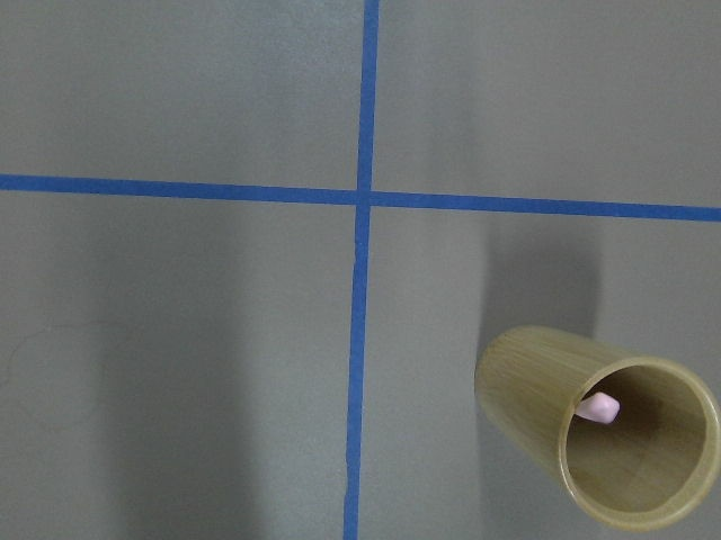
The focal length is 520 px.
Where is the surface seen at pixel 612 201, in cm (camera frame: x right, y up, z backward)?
(17.8, 4.7, -37.0)

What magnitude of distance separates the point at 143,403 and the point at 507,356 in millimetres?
241

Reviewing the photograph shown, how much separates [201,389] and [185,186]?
0.137 metres

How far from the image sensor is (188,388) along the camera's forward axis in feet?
1.151

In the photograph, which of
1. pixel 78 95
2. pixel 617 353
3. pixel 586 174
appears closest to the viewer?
pixel 617 353

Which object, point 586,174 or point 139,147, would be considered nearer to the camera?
point 139,147

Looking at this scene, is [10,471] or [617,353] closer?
[617,353]

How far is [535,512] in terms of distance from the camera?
372 millimetres

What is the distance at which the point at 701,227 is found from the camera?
37.6 cm

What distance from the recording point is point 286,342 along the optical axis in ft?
1.165

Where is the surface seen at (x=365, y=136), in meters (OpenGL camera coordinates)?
(0.003, 0.090, -0.355)

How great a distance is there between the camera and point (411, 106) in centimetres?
35.7

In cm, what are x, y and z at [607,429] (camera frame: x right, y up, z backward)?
(15.1, -9.9, -31.8)

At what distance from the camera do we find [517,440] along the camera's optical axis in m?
0.297

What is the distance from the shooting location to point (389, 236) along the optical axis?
14.12 inches

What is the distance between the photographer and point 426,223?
1.182 ft

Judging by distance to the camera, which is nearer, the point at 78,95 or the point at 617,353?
the point at 617,353

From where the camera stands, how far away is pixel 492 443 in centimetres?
36.8

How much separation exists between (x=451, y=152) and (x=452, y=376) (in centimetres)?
15.6

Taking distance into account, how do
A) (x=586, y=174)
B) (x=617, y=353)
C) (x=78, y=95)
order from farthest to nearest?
(x=586, y=174)
(x=78, y=95)
(x=617, y=353)

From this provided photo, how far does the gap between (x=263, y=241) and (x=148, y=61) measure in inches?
5.49

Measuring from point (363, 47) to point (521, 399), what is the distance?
24.7 centimetres

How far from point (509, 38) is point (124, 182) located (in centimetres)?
27.9
